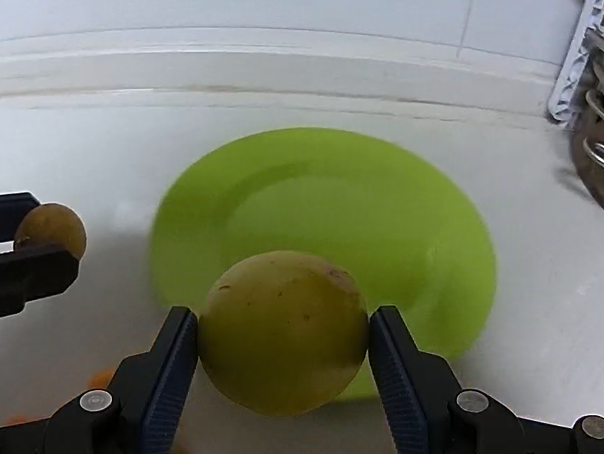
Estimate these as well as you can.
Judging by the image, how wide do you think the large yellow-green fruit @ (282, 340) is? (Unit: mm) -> 44 mm
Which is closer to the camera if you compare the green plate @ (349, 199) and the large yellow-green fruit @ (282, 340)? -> the large yellow-green fruit
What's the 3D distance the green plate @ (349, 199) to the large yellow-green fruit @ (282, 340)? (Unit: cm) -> 22.8 cm
